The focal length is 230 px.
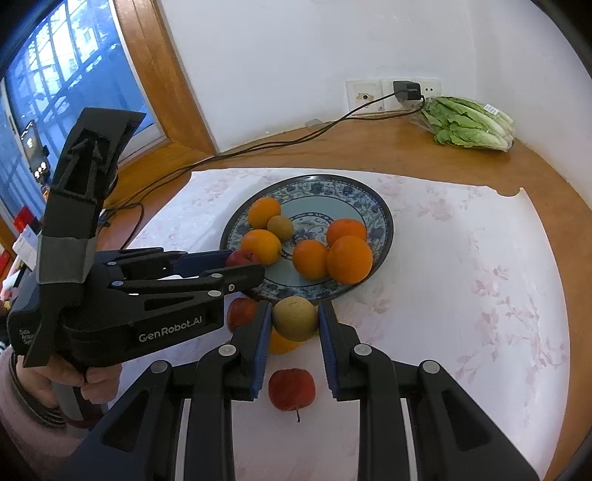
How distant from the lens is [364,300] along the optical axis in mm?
179

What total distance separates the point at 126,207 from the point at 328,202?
521 millimetres

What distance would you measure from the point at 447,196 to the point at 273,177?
248 millimetres

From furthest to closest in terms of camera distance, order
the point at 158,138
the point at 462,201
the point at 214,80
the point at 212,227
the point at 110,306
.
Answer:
the point at 158,138 → the point at 214,80 → the point at 212,227 → the point at 462,201 → the point at 110,306

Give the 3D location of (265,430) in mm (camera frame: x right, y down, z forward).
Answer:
(-23, 132, 126)

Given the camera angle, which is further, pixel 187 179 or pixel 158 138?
pixel 158 138

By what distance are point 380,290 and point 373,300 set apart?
11mm

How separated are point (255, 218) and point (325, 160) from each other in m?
0.189

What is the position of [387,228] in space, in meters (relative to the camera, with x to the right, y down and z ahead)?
(0.084, -0.018, 0.201)

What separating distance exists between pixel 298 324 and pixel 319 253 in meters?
0.083

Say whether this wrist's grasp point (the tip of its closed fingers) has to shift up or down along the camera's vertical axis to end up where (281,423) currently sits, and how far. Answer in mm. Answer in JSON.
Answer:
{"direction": "down", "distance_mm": 89}

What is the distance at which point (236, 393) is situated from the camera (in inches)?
2.51

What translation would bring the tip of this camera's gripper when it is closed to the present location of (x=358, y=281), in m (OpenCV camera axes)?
(0.044, -0.012, 0.035)

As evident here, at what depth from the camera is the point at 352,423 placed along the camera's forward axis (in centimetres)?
11.9

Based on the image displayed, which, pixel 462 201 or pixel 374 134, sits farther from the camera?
pixel 374 134

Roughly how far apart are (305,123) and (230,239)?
14.95 inches

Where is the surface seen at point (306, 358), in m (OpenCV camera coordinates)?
(0.007, 0.083, 0.159)

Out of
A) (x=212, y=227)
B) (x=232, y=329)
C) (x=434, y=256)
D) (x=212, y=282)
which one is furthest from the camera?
(x=212, y=227)

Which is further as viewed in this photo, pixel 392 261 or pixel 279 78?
pixel 279 78

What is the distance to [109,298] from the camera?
7.8 centimetres

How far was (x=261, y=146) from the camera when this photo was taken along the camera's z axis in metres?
0.455

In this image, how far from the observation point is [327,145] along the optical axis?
0.392 metres

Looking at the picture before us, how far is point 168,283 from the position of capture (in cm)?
10.9

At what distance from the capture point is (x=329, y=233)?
0.197m

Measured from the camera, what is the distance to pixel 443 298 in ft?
0.522

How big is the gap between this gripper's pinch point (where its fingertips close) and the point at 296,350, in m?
0.055

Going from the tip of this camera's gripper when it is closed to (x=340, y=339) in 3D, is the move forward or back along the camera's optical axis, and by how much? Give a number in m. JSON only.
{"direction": "back", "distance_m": 0.046}
